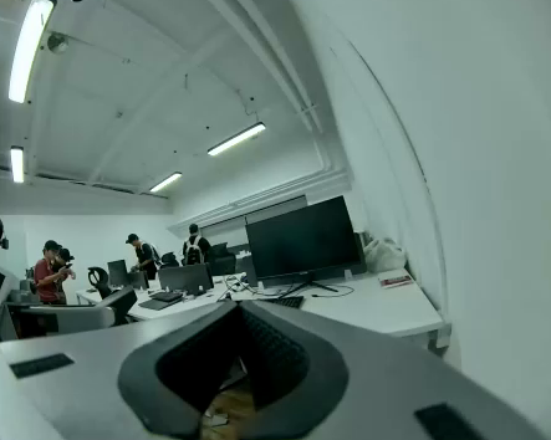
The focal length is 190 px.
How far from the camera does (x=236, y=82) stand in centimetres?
230.1

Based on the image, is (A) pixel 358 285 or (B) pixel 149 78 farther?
(B) pixel 149 78

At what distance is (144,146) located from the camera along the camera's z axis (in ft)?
9.335

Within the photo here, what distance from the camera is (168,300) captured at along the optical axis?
124.4 cm

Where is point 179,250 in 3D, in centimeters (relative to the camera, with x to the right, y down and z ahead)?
(-261.7, 89.1, 476.2)

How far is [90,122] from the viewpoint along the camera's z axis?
5.890 ft

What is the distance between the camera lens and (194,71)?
186.0 cm

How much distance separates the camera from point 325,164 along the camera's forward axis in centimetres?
339.8

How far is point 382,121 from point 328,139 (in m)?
3.126

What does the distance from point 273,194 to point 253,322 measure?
149.84 inches

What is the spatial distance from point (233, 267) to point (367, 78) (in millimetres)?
2054

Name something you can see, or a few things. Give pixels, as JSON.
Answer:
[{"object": "keyboard", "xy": [282, 303]}]

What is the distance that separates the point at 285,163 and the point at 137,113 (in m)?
2.801

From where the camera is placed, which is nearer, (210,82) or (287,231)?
(287,231)

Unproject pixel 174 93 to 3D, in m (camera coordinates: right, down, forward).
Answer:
(-1.386, -1.801, 2.073)

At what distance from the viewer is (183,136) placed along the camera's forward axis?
9.933 feet

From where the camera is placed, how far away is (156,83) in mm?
1802

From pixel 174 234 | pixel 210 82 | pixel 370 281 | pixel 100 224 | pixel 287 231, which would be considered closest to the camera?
pixel 370 281
